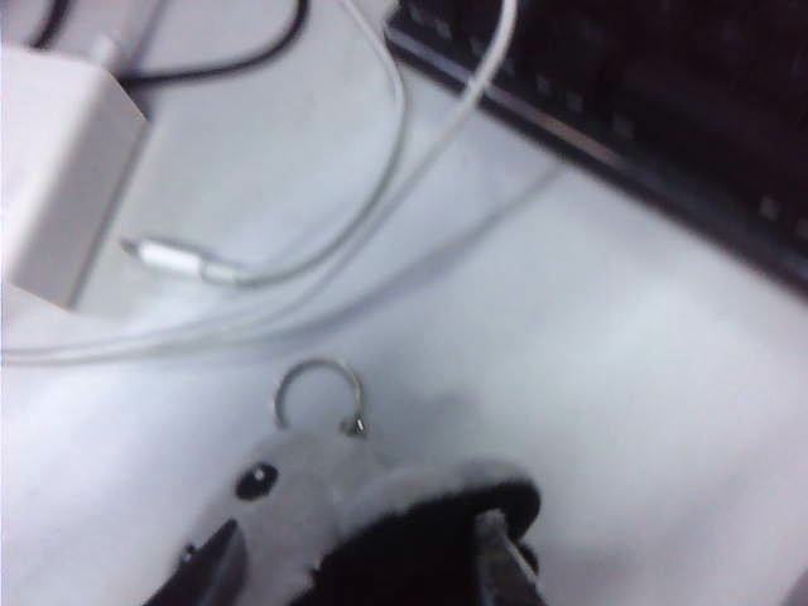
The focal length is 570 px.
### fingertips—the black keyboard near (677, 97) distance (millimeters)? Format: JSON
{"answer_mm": 131}

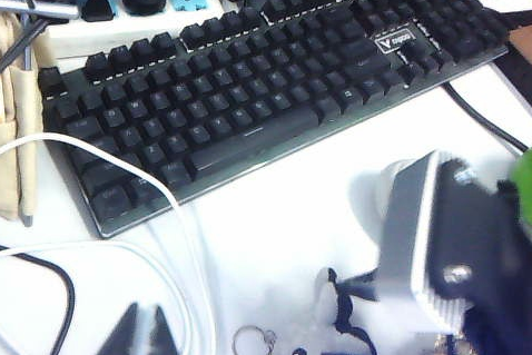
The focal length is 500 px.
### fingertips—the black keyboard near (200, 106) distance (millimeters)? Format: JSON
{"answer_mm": 298}

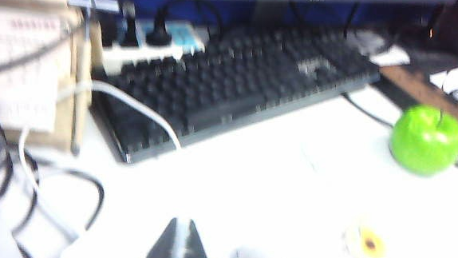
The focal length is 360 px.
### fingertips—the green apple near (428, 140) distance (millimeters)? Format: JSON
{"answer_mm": 420}

